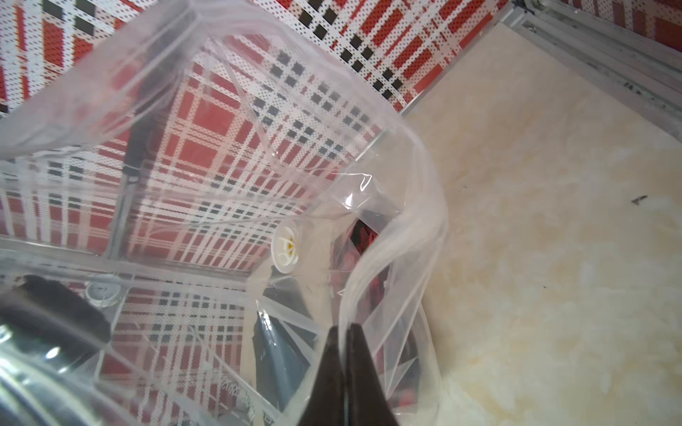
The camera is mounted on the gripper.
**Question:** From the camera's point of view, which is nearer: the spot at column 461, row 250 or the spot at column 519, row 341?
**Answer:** spot at column 519, row 341

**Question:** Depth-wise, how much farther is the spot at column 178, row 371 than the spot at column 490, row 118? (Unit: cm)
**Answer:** 37.1

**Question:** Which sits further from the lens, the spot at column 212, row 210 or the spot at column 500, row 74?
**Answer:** spot at column 212, row 210

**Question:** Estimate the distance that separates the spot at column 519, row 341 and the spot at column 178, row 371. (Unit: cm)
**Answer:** 95.1

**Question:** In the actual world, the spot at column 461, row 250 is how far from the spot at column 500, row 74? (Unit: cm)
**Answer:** 29.1

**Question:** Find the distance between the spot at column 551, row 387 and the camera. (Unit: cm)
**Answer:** 25.8

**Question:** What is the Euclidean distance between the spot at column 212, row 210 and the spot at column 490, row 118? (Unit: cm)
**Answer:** 70.6

